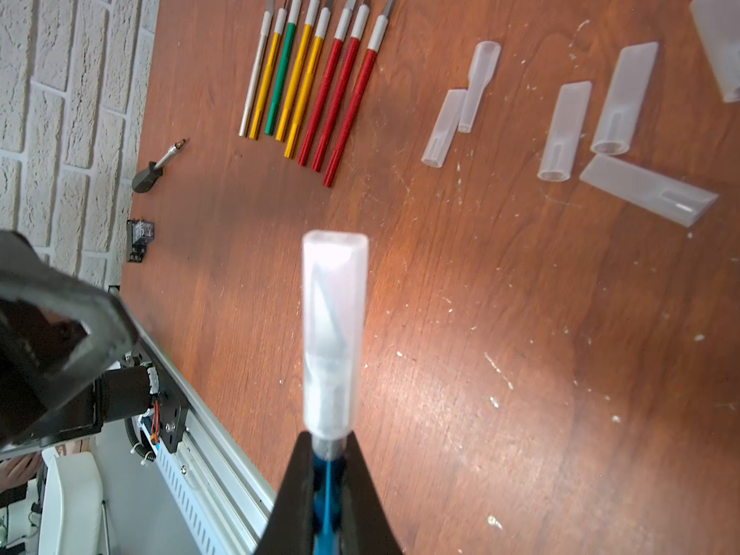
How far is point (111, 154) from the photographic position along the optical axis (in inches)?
20.65

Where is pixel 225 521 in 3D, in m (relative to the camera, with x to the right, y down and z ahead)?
(-0.148, 0.230, 0.301)

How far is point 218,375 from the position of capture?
1.070 ft

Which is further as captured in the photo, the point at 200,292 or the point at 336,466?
the point at 200,292

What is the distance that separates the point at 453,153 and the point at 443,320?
91mm

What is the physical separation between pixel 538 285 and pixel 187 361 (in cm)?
38.6

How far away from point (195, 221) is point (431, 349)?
33.3 centimetres

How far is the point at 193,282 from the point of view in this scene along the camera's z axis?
1.202 feet

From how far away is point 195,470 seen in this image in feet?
1.103

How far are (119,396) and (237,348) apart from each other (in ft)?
0.658

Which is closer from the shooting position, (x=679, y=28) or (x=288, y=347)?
(x=679, y=28)

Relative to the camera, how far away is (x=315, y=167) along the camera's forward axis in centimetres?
24.6

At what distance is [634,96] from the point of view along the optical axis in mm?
145

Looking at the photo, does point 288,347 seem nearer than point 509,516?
No

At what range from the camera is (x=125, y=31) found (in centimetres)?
50.0

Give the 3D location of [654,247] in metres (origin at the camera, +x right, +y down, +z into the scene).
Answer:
(0.112, -0.012, 0.142)

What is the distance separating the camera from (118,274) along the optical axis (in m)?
0.581
